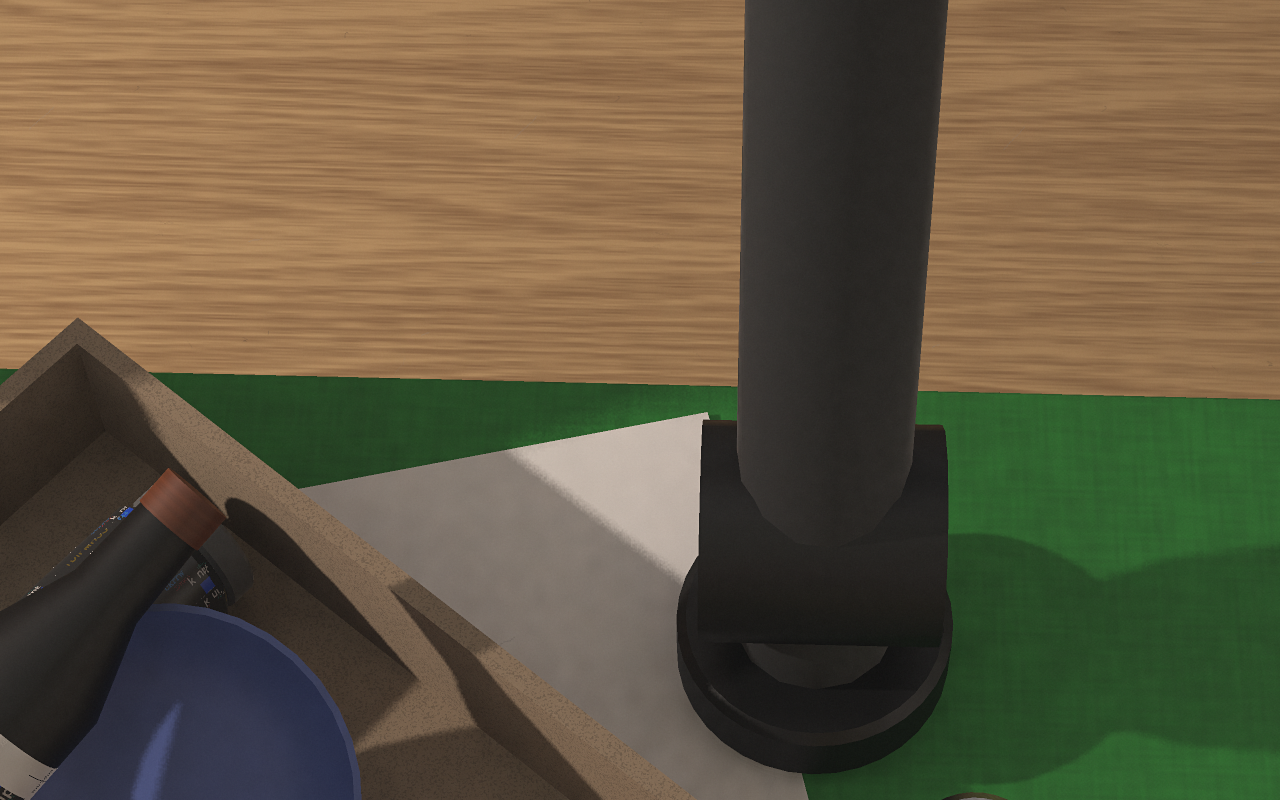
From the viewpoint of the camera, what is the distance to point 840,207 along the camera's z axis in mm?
1029

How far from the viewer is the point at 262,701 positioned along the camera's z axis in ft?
3.98

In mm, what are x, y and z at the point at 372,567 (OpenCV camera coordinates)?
(-109, 69, 1225)

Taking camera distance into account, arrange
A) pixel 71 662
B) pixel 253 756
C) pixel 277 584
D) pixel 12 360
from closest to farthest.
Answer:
pixel 71 662
pixel 253 756
pixel 277 584
pixel 12 360

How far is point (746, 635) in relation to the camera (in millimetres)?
1179

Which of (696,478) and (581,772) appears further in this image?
(696,478)

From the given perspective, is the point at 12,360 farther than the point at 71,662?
Yes

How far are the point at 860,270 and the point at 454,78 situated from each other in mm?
1218

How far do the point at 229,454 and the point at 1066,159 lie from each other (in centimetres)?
106.5

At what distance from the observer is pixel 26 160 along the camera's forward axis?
2.20 metres

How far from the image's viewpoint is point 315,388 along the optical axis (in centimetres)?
136.3

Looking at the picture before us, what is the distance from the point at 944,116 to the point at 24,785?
3.964 ft

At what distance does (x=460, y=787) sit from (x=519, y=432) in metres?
0.18

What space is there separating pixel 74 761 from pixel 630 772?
232 mm

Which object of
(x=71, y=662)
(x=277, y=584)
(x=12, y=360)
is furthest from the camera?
(x=12, y=360)

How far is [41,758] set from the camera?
3.759ft

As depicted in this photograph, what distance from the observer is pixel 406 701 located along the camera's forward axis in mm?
1272

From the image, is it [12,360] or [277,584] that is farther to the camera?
[12,360]

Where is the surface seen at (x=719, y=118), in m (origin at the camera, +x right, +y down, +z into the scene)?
(0.059, -0.208, 2.209)

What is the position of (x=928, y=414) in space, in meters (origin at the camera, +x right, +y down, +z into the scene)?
(0.130, 0.007, 1.350)

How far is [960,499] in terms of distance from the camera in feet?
4.35

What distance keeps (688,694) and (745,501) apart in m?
0.14

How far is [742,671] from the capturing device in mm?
1241
